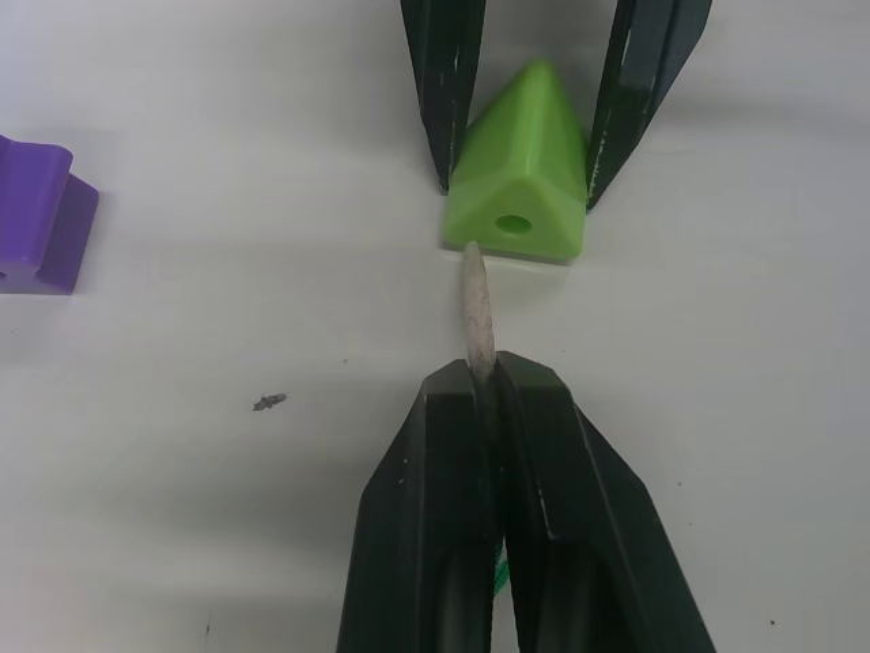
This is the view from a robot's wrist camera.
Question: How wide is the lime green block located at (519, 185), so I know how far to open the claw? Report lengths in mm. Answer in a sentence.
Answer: Width-wise, the lime green block located at (519, 185) comes in at 28 mm.

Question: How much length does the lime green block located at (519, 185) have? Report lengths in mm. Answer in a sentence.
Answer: The longest visible dimension of the lime green block located at (519, 185) is 41 mm.

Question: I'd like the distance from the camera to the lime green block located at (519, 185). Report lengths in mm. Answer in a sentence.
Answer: The camera is separated from the lime green block located at (519, 185) by 102 mm.

